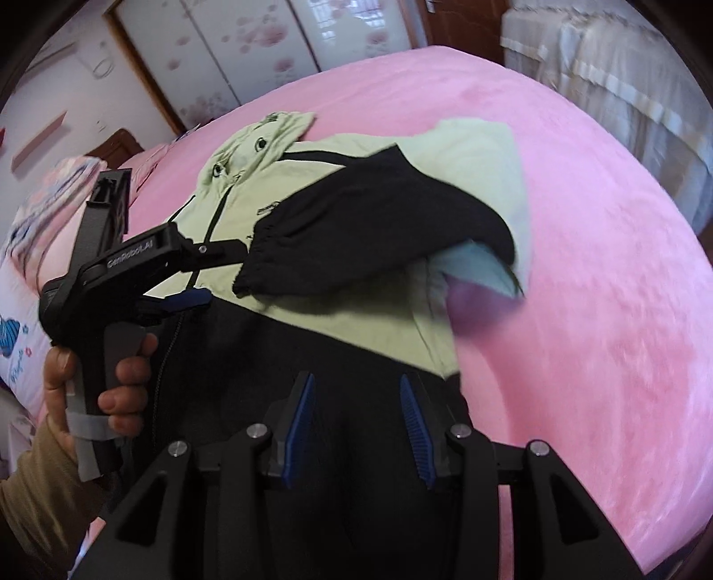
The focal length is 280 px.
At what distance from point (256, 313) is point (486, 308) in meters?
0.184

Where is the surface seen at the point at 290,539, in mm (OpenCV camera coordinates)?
(-43, 148, 124)

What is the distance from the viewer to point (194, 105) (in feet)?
5.084

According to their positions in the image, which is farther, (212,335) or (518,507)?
(212,335)

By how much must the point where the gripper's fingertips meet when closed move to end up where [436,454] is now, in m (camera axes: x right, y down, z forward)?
(0.022, 0.006, -0.060)

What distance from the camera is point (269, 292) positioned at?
21.7 centimetres

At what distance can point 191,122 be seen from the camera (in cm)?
168.8

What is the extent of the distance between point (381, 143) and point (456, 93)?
0.875ft

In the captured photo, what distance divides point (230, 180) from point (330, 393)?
444mm

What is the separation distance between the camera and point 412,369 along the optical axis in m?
0.164

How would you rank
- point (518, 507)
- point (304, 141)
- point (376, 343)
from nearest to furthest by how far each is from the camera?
point (518, 507)
point (376, 343)
point (304, 141)

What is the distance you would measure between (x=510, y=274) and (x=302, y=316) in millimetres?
158

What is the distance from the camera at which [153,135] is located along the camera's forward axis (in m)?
1.446

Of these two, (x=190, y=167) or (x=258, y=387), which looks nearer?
(x=258, y=387)

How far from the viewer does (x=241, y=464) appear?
0.061 metres

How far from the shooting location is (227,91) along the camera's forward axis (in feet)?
4.903

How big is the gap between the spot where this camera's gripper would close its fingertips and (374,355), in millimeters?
48

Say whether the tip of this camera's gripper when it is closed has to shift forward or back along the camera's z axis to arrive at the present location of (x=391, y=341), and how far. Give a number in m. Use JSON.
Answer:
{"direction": "forward", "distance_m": 0.051}

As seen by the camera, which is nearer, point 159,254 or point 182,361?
point 159,254

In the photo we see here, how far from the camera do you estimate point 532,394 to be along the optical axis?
140 millimetres

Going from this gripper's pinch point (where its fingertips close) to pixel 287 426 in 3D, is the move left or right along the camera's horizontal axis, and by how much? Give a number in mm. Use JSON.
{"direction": "left", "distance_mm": 24}

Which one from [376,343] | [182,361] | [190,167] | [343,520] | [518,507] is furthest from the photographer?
[190,167]

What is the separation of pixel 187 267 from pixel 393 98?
526mm

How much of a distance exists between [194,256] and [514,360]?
218 millimetres

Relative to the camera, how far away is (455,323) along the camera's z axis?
0.180 metres

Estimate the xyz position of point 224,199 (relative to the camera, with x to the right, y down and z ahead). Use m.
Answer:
(-0.215, -0.174, 0.381)

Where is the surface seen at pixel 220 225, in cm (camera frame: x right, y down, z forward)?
(-19.6, -11.8, 34.5)
